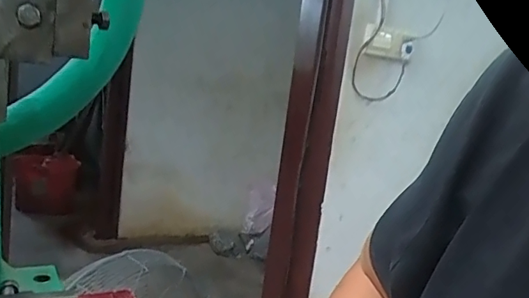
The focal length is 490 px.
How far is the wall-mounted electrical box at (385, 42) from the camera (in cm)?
142.4
